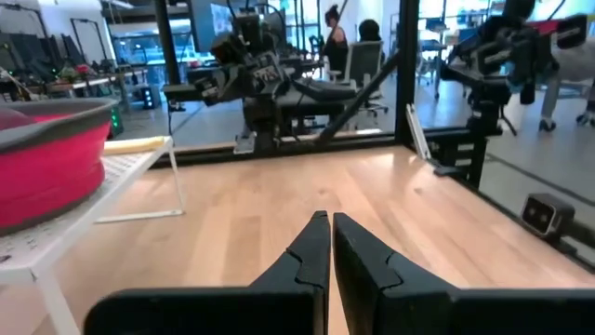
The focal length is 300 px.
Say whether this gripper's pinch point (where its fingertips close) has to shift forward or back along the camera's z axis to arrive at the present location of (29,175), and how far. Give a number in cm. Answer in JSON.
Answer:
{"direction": "forward", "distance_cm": 10.0}

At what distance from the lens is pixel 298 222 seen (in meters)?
0.477

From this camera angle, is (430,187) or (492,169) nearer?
(430,187)

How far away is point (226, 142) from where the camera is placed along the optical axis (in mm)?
883

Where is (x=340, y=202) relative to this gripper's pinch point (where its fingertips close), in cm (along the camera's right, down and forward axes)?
(6.2, 3.7, 42.1)

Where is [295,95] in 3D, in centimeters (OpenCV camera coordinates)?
(-1.9, -30.8, 123.5)

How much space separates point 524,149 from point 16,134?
382.5 cm

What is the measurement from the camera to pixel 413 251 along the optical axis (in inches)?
15.45

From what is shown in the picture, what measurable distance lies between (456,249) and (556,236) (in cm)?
12.4

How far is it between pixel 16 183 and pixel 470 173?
0.923 m

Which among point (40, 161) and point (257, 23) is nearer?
point (40, 161)

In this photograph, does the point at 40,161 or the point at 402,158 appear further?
the point at 402,158

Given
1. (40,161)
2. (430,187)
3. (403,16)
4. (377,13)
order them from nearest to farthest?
(40,161), (430,187), (403,16), (377,13)

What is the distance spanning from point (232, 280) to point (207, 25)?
102.4cm

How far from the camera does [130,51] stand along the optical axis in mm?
4797

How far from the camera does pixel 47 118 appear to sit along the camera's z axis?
331mm

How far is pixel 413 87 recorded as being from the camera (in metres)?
0.749

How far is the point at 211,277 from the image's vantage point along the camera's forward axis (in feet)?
1.222

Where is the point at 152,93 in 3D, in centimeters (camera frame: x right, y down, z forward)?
(-254.3, -132.5, 514.4)

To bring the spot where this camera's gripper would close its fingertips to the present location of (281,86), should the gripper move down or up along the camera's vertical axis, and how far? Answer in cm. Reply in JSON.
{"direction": "up", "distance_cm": 18.6}

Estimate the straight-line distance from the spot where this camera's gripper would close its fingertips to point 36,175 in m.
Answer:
0.225

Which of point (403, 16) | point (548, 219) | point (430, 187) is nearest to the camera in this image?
point (548, 219)

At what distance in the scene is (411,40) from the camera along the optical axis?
0.707 meters

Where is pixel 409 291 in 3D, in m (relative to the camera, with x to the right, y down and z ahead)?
(0.020, 0.022, 0.055)

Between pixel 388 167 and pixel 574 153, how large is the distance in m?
3.347

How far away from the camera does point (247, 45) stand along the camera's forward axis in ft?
2.015

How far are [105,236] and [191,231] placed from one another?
0.460 ft
